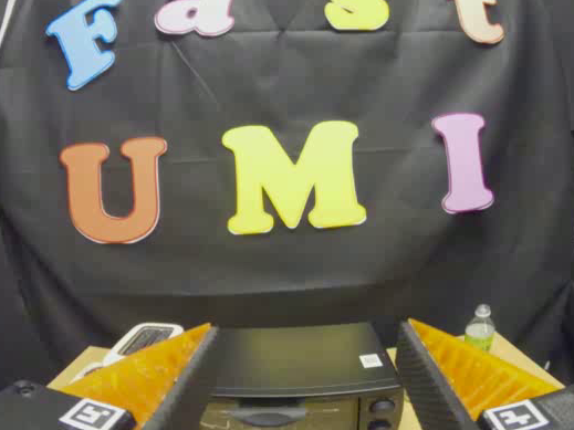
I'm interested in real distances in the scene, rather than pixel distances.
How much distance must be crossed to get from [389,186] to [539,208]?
47.8 cm

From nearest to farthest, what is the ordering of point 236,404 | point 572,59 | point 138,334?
point 236,404, point 138,334, point 572,59

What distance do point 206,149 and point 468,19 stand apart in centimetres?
92.1

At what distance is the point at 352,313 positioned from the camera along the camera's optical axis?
85.6 centimetres

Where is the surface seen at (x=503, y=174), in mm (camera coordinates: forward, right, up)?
(878, 603, 126)

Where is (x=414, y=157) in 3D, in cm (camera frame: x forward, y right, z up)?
(87.0, 32.2, 16.6)

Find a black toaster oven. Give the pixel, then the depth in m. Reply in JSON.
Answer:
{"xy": [295, 390], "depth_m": 0.425}

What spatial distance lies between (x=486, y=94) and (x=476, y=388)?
1028 mm

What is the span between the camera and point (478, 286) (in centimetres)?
88.4

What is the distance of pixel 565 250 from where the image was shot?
2.838 ft

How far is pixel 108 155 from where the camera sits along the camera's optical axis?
847 mm

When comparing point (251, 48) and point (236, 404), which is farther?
point (251, 48)

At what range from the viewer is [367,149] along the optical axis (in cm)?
87.8

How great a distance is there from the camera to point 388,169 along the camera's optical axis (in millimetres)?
874

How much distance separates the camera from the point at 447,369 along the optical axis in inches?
3.98

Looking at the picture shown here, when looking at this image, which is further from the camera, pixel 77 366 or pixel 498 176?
pixel 498 176

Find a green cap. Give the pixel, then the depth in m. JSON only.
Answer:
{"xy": [480, 326], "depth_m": 0.571}

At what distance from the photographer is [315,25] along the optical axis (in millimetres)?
873

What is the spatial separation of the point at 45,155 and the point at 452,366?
3.471 ft
